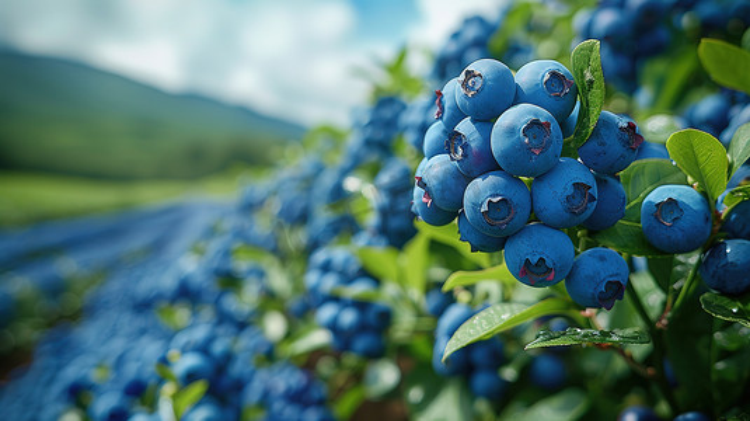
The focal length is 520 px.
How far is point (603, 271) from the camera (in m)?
0.117
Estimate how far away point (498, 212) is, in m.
0.109
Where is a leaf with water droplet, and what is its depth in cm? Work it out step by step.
Position in the image: (589, 337)
Edges: (526, 345), (648, 334)
Size in the image = sqrt((648 - 526)^2 + (345 - 334)^2) = 122 px
Actual size: about 2.8 cm
Depth = focal length * actual size / size in the image = 520 * 2.8 / 122 = 11.9 cm
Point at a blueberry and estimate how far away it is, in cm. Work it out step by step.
Position in the image: (526, 141)
Edges: (517, 105), (536, 176)
Size in the image = sqrt((536 - 517)^2 + (176 - 105)^2) = 73 px
Actual size: about 1.5 cm
Depth = focal length * actual size / size in the image = 520 * 1.5 / 73 = 10.7 cm
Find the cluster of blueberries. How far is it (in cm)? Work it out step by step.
Position in the image: (516, 152)
Edges: (454, 79), (620, 298)
Size in the image = sqrt((620 - 454)^2 + (298 - 79)^2) = 275 px
Actual size: about 6.0 cm
Depth = focal length * actual size / size in the image = 520 * 6.0 / 275 = 11.3 cm
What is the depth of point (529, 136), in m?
0.106
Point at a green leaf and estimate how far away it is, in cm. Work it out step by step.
Position in the image: (502, 320)
Edges: (446, 345), (569, 301)
Size in the image = sqrt((569 - 446)^2 + (345 - 301)^2) = 131 px
Actual size: about 3.5 cm
Depth = focal length * actual size / size in the image = 520 * 3.5 / 131 = 13.9 cm
